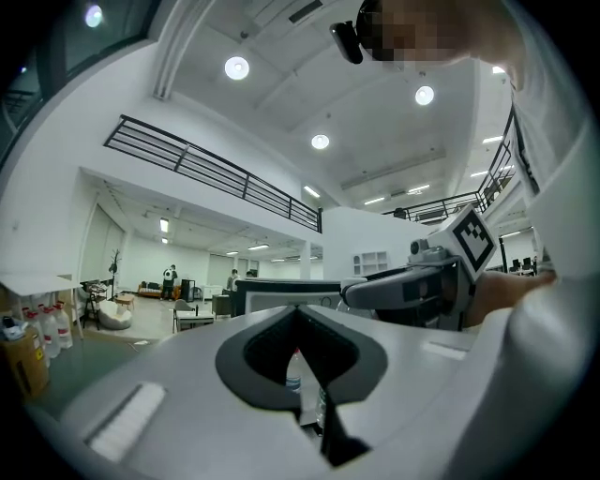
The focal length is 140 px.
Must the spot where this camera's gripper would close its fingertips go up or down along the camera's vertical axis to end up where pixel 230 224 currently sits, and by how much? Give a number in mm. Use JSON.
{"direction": "up", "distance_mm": 361}

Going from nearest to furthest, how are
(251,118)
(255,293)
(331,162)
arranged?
1. (255,293)
2. (251,118)
3. (331,162)

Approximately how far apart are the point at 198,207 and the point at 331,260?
13.055 ft

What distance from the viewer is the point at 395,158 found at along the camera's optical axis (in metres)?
4.868

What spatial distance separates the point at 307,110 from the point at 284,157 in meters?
1.738

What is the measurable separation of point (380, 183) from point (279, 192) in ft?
17.894

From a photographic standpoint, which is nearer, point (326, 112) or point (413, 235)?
point (413, 235)

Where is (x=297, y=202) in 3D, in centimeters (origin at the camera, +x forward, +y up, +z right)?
(472.3, 114.4, 4.9)

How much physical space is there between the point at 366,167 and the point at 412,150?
2.148 m

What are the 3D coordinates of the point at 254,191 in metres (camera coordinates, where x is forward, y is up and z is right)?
(3.448, 1.148, -1.064)

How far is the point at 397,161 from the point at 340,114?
336.0 centimetres

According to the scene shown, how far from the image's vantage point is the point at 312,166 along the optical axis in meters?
5.599

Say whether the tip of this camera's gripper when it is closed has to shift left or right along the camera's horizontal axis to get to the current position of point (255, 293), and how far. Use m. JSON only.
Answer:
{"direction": "left", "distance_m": 0.101}

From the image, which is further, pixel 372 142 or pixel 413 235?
pixel 372 142

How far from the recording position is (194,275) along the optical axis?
5.772 metres

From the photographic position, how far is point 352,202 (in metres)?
7.918

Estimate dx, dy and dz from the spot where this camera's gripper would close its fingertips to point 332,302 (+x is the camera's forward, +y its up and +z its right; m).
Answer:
(0.444, -0.225, 0.144)

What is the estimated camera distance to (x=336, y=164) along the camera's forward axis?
5.643 m

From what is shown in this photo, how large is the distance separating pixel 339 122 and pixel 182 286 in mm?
9357

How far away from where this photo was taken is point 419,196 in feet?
20.754

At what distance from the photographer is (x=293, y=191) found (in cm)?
484.4

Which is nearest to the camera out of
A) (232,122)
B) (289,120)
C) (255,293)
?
(255,293)

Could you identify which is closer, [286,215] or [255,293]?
[255,293]

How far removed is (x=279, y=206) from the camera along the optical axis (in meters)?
4.129

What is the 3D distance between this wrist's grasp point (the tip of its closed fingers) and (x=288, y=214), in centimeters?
424.5

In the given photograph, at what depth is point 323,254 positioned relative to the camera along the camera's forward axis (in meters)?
4.849

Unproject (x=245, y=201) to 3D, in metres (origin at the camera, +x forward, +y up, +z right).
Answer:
(3.010, 0.793, -1.139)
